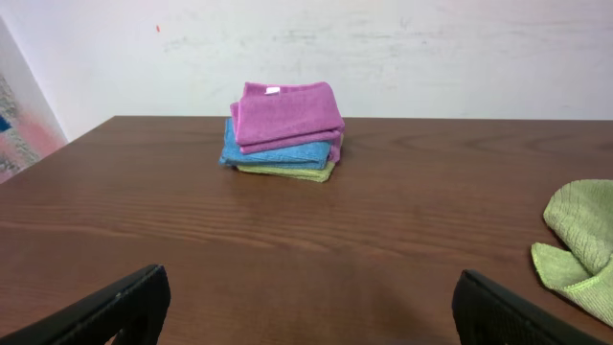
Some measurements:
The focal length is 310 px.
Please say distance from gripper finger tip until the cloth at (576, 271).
approximately 31.5 centimetres
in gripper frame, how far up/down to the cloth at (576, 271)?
down: 13.3 centimetres
